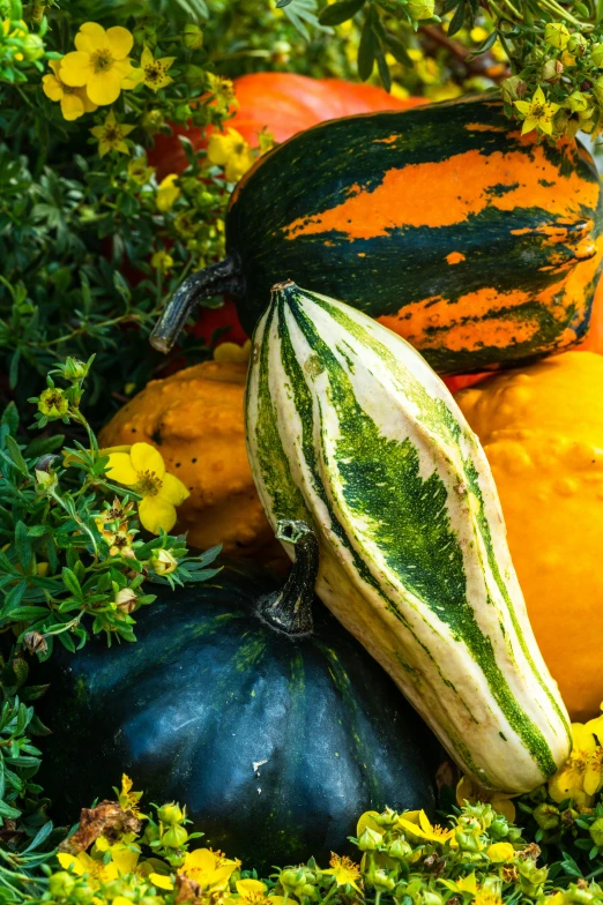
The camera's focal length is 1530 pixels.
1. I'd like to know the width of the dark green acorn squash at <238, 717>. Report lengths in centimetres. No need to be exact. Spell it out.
Thirteen centimetres
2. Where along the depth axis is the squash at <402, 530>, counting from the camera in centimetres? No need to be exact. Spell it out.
Fifty-two centimetres
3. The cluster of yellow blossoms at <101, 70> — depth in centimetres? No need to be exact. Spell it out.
Fifty-eight centimetres
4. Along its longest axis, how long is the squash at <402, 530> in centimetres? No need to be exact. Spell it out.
Nineteen centimetres
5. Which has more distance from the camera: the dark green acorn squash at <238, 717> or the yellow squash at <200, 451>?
The yellow squash
